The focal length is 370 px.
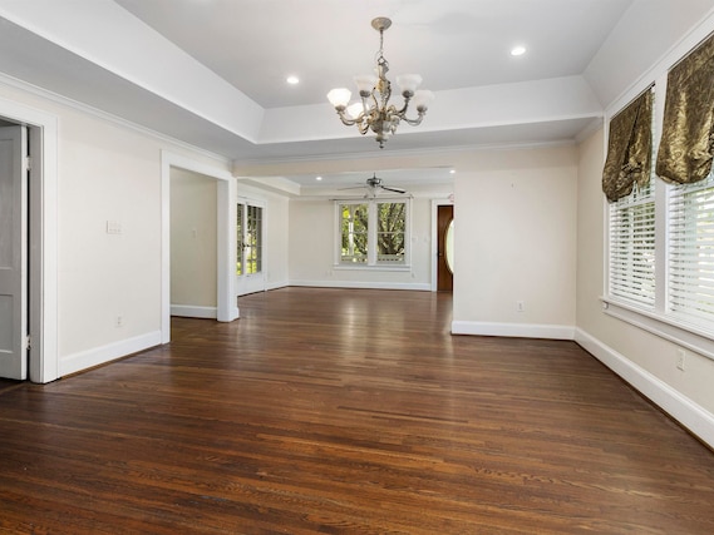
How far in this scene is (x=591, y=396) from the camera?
289 cm

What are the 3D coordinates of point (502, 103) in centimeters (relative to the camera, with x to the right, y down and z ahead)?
(150, -169, 384)

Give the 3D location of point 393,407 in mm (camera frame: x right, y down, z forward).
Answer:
(261, 1010, 2688)

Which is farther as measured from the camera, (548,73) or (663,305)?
(548,73)

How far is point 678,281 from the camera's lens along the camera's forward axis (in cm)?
257

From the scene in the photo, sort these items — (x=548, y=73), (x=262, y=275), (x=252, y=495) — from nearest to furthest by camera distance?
(x=252, y=495) < (x=548, y=73) < (x=262, y=275)

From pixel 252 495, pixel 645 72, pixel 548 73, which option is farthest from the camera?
pixel 548 73

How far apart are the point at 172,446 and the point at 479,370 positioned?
8.54 feet

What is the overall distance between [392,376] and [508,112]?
9.55 ft

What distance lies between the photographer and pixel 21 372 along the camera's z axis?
10.5 feet

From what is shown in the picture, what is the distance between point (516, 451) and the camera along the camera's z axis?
6.88 feet

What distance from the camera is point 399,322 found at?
18.6ft

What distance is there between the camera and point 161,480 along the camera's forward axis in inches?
72.3

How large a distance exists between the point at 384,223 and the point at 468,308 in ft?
16.7

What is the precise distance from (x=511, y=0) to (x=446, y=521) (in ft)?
10.0

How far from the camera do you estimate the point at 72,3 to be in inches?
92.6

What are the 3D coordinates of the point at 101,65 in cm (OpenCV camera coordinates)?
(-179, -141, 263)

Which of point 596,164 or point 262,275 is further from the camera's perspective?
point 262,275

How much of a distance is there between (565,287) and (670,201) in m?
2.14

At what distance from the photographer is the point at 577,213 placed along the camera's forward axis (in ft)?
14.8

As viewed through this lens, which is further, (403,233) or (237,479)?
(403,233)

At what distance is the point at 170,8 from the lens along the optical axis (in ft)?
8.51

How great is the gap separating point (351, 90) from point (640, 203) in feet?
9.60
